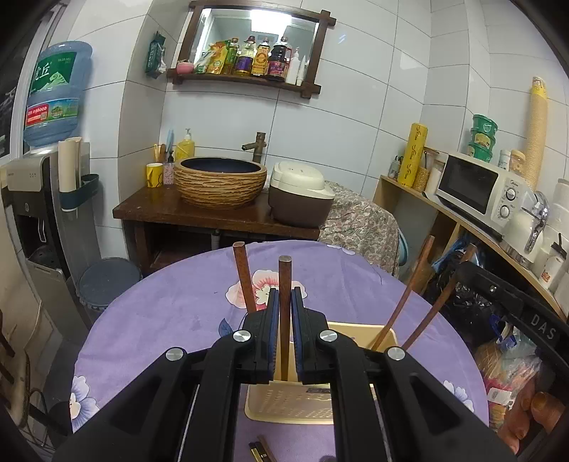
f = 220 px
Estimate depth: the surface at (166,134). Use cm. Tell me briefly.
In camera coordinates, the surface at (166,134) has a depth of 92.7 centimetres.
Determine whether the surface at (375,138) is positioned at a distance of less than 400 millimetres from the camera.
No.
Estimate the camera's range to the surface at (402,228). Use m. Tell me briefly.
The camera sees the surface at (402,228) at a depth of 1.243 metres.
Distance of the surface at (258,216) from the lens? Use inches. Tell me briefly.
The surface at (258,216) is at a depth of 30.9 inches.
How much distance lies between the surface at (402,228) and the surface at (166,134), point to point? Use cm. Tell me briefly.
A string stretched from the surface at (402,228) to the surface at (166,134) would measure 147.8 centimetres.
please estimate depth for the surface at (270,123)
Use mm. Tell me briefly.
From the viewpoint of this photo, the surface at (270,123) is 997 millimetres away.
